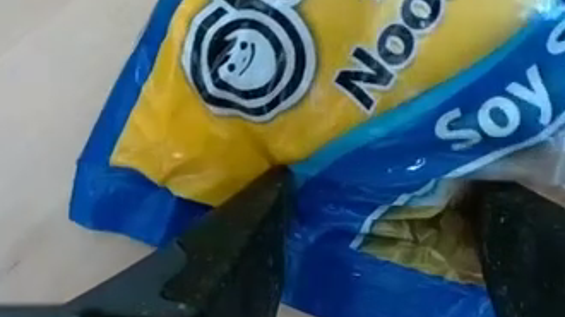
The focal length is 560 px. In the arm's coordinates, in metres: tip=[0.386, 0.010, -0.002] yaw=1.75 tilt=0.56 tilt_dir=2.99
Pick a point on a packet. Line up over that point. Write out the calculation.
Packet: at (374, 48)
Where the gripper would land: (378, 192)
Error right in the image ≈ -0.007 m
Error up in the image ≈ 0.022 m
Image right, in the arm's axes = (cos(yaw), sin(yaw)) = (cos(1.75), sin(1.75)) = (-0.178, 0.984)
Image up, in the arm's axes = (-sin(yaw), cos(yaw)) = (-0.984, -0.178)
Move = error right · image right + error up · image up = -0.007 · (-0.178, 0.984) + 0.022 · (-0.984, -0.178) = (-0.020, -0.011) m
Target = tip + move = (0.386, 0.010) + (-0.020, -0.011) = (0.366, -0.001) m
Length of the move = √((-0.020)² + (-0.011)²) = 0.023 m
Lined up to begin with (within 0.02 m)? 0.023 ≥ 0.02, so no
